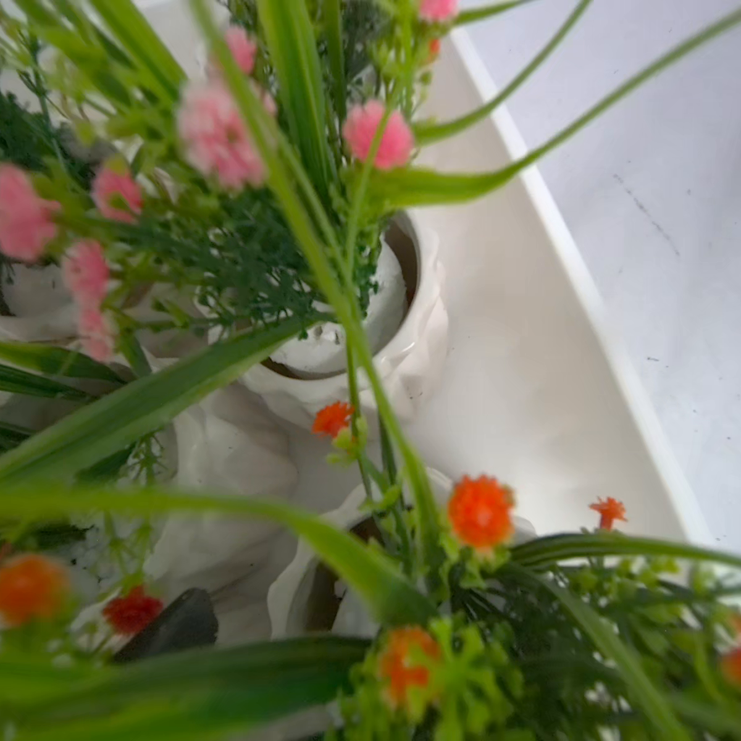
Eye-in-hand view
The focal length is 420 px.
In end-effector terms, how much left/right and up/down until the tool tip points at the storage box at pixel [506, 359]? Right: 5.0 cm and up: 0.1 cm
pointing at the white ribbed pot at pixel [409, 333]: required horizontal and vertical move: Right: 0.2 cm and up: 3.8 cm
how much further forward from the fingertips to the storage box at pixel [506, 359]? 12.1 cm
